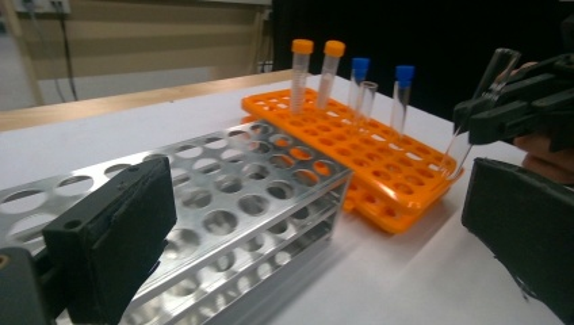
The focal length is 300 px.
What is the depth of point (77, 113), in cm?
41.7
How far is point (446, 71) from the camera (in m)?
1.054
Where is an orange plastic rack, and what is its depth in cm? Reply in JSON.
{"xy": [400, 182], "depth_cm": 26.3}
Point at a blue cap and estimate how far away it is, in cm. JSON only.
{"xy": [405, 71], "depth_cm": 28.7}
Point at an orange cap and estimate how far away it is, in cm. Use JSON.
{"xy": [302, 46], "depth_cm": 31.0}
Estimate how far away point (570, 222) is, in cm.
6.3
